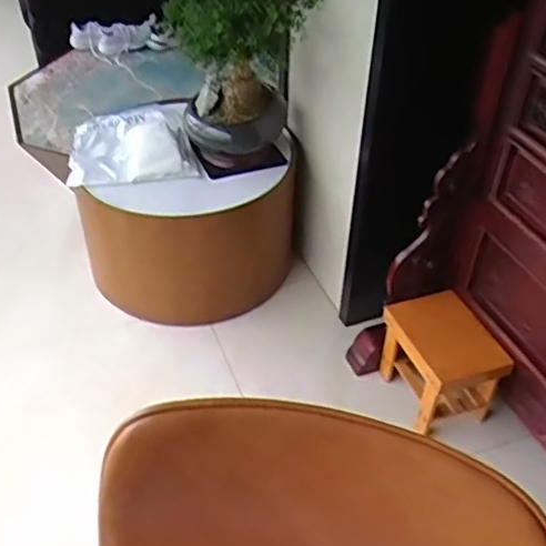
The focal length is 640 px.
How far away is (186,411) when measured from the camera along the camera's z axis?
0.456 m

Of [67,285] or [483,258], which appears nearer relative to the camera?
[483,258]

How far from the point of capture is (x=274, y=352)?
1.936m

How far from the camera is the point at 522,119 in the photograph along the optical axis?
4.521ft

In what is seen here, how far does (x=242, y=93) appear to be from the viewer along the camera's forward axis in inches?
68.96

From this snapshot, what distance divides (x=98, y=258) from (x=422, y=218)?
95.4cm

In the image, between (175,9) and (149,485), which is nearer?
(149,485)

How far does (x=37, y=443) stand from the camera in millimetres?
2372

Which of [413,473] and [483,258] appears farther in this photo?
[483,258]

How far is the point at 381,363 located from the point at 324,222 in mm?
529

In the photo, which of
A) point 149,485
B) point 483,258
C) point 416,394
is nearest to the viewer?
point 149,485

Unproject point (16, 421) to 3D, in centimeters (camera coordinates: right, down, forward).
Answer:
(-99.2, 57.2, 241.3)

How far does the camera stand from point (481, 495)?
425 mm

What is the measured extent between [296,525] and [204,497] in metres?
0.072

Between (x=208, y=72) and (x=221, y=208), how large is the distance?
380 mm

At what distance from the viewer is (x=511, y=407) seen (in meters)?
1.712

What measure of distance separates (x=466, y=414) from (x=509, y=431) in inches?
4.64

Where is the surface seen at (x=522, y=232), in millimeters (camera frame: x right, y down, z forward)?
(563, -93, 1512)

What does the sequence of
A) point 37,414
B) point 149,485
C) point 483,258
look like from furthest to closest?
point 37,414, point 483,258, point 149,485

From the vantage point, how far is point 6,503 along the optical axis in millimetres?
2294

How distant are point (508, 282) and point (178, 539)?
127.1cm

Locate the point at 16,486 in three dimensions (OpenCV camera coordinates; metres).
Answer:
(-0.953, 0.792, 2.323)

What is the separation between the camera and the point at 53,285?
96.45 inches
